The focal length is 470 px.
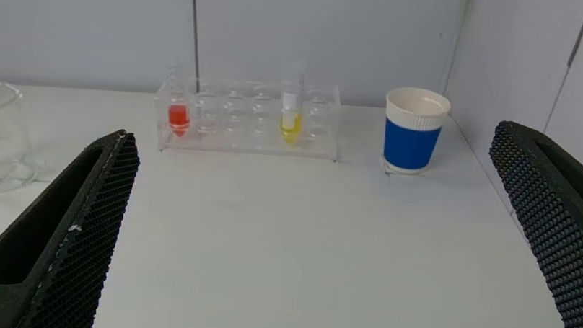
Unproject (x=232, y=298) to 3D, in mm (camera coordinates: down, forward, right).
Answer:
(120, 419, -53)

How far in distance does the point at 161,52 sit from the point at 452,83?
0.467 m

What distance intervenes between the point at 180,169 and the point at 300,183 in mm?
151

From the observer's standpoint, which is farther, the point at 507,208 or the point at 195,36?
the point at 195,36

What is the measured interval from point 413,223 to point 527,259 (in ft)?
0.383

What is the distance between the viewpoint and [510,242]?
50.8 cm

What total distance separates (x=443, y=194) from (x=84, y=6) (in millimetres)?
587

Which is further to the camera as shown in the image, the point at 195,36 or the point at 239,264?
the point at 195,36

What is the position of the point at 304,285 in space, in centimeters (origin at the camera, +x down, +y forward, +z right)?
(11.3, 43.7, 1.2)

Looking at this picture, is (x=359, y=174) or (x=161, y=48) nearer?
(x=359, y=174)

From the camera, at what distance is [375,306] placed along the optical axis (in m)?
0.423

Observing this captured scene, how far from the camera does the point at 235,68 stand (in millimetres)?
756

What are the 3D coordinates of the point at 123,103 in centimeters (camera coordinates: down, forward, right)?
(-9.5, 72.9, -26.5)

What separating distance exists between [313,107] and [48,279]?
2.218ft

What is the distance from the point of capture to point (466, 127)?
2.285 feet

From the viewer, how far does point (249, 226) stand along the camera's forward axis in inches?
19.75

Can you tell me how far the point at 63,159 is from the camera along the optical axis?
23.05 inches

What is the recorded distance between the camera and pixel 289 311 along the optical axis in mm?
411

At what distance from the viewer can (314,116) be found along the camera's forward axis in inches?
28.22

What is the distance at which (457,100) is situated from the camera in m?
0.734

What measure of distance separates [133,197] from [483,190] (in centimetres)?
42.0

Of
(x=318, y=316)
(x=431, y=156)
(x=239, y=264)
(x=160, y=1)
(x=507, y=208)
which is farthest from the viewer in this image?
(x=160, y=1)

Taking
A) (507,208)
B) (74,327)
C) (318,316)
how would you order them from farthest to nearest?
(507,208), (318,316), (74,327)
